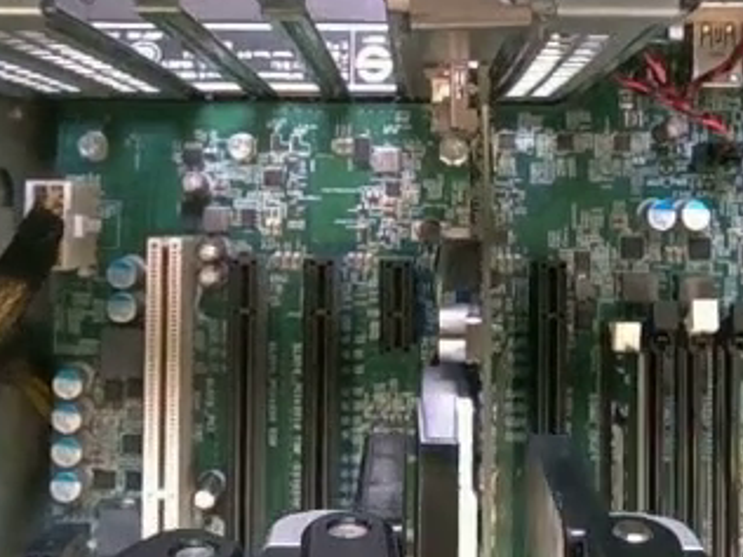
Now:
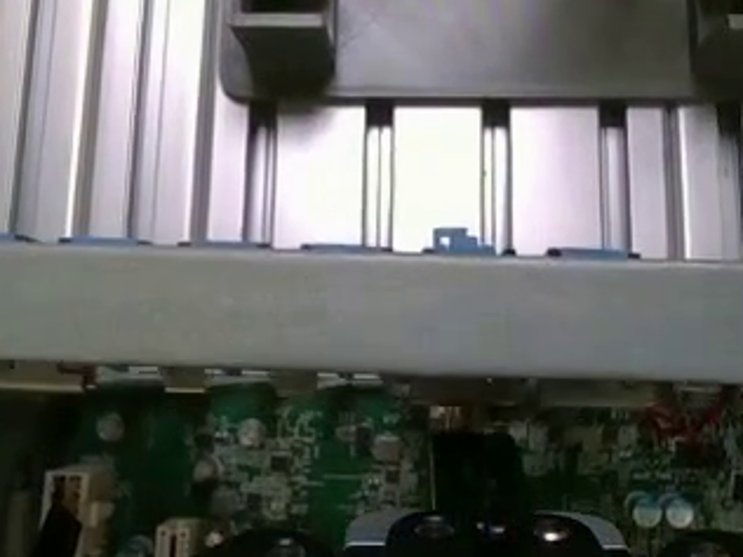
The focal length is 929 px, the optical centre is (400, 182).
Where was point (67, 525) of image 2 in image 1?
[50, 220]
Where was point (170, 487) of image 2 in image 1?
[160, 205]
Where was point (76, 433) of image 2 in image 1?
[57, 149]
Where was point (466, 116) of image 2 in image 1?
out of view
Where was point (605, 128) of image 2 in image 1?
out of view
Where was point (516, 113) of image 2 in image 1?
out of view
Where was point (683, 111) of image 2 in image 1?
out of view
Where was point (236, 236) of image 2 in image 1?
out of view
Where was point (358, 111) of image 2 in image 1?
out of view
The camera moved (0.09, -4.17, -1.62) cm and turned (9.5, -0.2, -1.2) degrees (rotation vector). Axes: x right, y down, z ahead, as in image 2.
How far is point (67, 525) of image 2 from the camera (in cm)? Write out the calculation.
Same point in image 1: (50, 220)
Lens distortion: small
Corrected for the turn = (50, 220) rotated by (-9.5, 0.2, 1.2) degrees = (44, 369)
Shift in y = 369 − 525 = -156 px
Pixels from centre = 369 − 182 = 187 px
Depth = (focal length × move down − pixels from centre × move ahead) / shift = (929 × (-4.17) − 187 × (-1.62)) / (-156) = (-3873.93 − (-302.94)) / (-156) = -3570.99 / (-156) = 22.9 cm
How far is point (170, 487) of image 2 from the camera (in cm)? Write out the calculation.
Same point in image 1: (160, 205)
Lens distortion: small
Corrected for the turn = (160, 205) rotated by (-9.5, 0.2, 1.2) degrees = (157, 356)
Shift in y = 356 − 487 = -131 px
Pixels from centre = 356 − 182 = 174 px
Depth = (focal length × move down − pixels from centre × move ahead) / shift = (929 × (-4.17) − 174 × (-1.62)) / (-131) = (-3873.93 − (-281.88)) / (-131) = -3592.05 / (-131) = 27.4 cm
